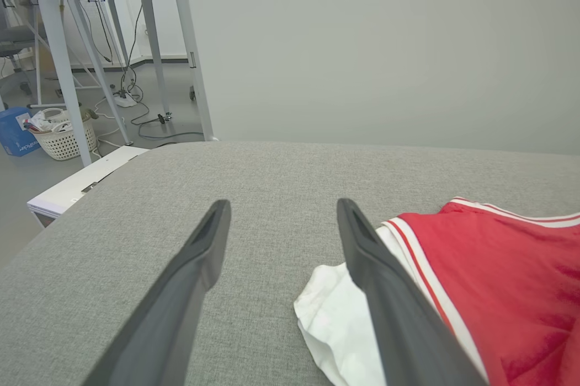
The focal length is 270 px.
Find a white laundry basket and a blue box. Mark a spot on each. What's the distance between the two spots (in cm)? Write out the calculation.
White laundry basket: at (63, 140), depth ≈ 113.4 cm
Blue box: at (12, 131), depth ≈ 119.8 cm
Gap in the image plane ≈ 31.0 cm
Depth gap = 119.8 - 113.4 = 6.4 cm
Straight-line distance = sqrt(gap in the image plane^2 + depth gap^2) = sqrt(31.0^2 + 6.4^2) = 31.7 cm
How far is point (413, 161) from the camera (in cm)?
35.3
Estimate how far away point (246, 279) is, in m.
0.217
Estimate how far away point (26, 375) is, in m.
0.170
